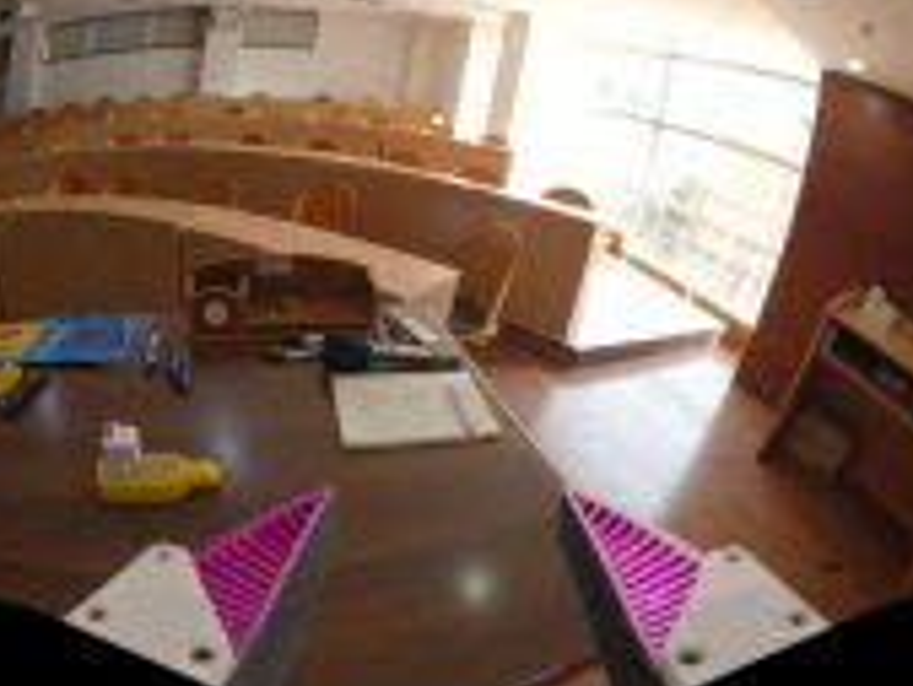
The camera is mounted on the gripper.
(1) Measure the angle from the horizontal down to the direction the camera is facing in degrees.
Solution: 29
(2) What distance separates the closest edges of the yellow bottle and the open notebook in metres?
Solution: 0.201
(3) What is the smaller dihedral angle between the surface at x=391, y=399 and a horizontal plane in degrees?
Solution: 1
